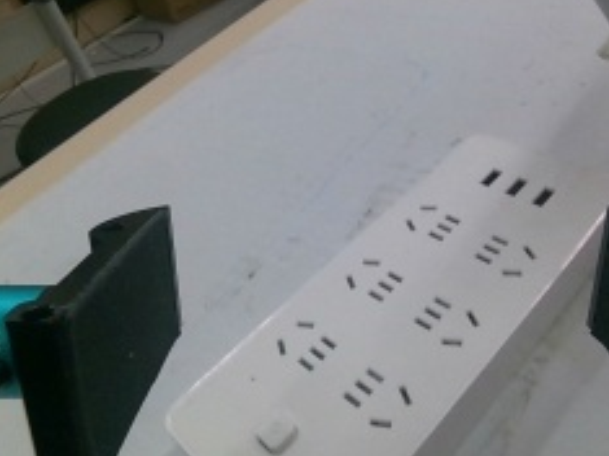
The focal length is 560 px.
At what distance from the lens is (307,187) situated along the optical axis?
1.157ft

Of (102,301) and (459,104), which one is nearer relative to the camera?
(102,301)

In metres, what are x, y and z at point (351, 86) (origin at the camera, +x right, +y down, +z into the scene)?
(0.036, -0.108, 0.431)

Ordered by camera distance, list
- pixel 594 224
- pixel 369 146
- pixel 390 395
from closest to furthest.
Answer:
pixel 390 395 < pixel 594 224 < pixel 369 146

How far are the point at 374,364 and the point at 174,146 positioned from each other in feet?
0.893

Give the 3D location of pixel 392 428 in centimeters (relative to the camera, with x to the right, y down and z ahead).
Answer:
(3.1, 7.0, 19.3)

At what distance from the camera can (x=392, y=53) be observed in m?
0.455

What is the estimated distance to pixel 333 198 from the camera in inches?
13.31

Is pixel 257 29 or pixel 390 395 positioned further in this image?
pixel 257 29

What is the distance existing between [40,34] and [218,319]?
71.93 inches

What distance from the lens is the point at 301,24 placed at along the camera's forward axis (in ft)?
1.773

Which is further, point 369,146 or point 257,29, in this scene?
point 257,29

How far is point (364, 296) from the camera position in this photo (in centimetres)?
24.0

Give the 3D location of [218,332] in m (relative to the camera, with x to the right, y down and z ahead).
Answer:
(-0.042, 0.052, 0.283)

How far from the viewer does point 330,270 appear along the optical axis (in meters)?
0.255

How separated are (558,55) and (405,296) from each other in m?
0.263

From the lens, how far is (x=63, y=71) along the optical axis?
2.409 meters

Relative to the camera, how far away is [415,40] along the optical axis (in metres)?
0.463

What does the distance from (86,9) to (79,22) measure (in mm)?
91

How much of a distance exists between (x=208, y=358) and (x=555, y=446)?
0.157 m

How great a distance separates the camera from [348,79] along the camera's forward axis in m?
0.441

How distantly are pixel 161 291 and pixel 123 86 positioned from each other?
1.062 metres

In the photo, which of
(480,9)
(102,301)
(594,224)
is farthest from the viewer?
(480,9)
